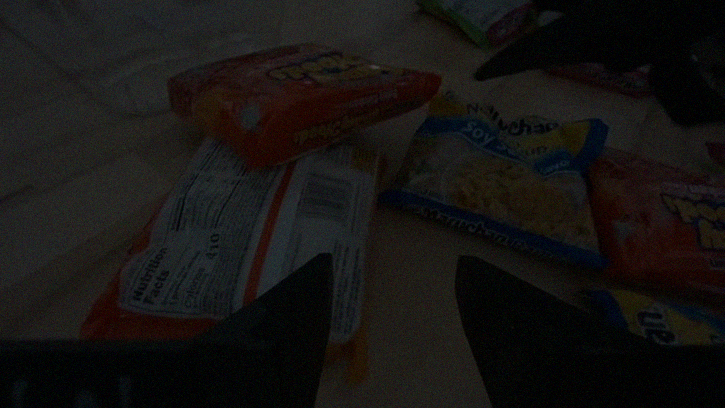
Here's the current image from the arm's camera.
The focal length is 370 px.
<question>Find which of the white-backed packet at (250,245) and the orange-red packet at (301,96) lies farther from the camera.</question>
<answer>the orange-red packet</answer>
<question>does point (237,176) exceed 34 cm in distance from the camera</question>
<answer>no</answer>
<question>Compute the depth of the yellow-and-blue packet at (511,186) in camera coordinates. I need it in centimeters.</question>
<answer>23.1 cm</answer>
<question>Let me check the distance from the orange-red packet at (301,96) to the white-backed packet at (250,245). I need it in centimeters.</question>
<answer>8.3 cm</answer>
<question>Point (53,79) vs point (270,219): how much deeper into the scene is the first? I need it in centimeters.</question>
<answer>7.7 cm</answer>
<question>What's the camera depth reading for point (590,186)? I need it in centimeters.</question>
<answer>25.4 cm</answer>
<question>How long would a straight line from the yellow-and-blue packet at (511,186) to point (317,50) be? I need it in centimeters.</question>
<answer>16.3 cm</answer>
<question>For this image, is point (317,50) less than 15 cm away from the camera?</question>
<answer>no</answer>
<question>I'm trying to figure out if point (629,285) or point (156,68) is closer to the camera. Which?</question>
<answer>point (629,285)</answer>
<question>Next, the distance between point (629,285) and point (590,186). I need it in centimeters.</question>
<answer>6.9 cm</answer>
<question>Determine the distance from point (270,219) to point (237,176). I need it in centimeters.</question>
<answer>3.5 cm</answer>
